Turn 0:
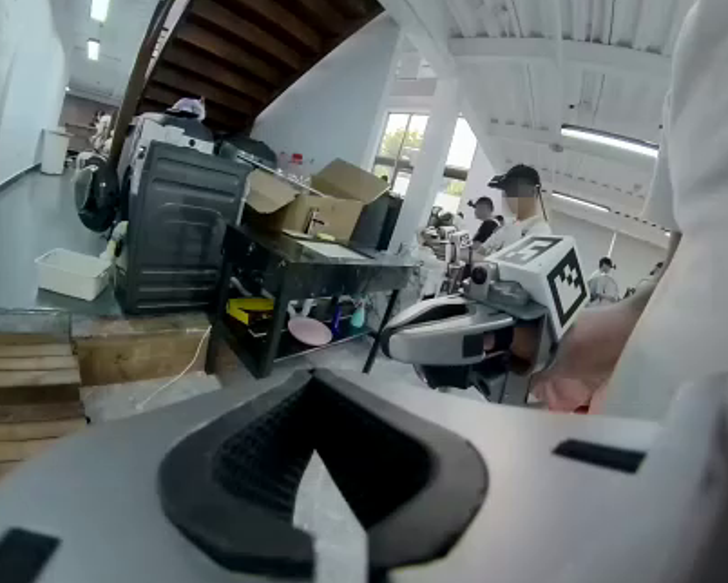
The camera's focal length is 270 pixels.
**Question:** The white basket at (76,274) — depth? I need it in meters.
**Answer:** 0.86

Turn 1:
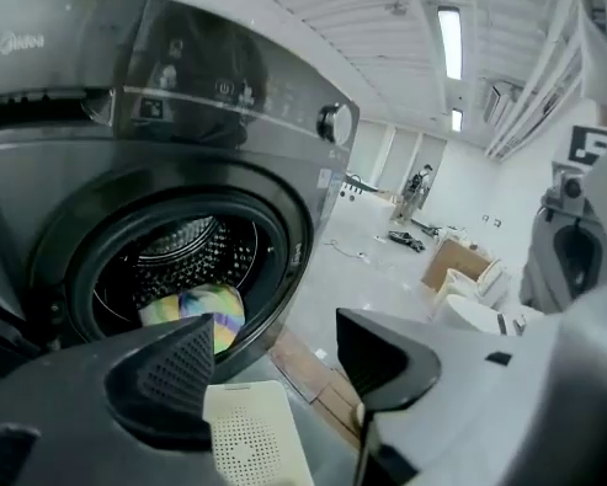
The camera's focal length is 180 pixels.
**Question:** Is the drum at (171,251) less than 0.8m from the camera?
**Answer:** Yes

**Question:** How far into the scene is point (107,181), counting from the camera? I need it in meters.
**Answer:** 0.10

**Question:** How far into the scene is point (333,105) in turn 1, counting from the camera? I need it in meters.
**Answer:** 0.25

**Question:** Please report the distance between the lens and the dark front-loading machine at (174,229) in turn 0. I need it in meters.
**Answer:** 1.03

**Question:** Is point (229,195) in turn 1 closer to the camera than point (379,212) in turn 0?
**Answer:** Yes

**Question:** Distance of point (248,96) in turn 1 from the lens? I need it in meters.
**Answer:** 0.15

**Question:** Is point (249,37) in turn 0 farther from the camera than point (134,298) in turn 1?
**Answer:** Yes

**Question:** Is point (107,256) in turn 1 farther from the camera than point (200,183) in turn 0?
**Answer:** No

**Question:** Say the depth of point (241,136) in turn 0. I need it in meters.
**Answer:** 1.97

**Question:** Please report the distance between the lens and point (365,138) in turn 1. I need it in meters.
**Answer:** 5.03

